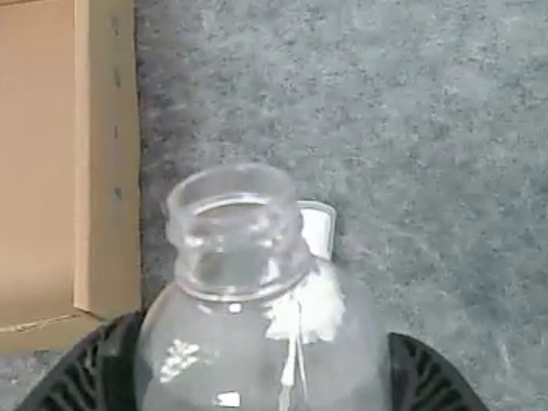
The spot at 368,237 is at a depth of 26.7 centimetres.
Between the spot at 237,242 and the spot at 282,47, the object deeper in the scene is the spot at 282,47.
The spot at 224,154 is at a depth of 28.9 centimetres.
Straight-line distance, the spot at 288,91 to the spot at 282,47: 2.2 centimetres.
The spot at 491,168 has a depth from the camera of 27.0 centimetres.
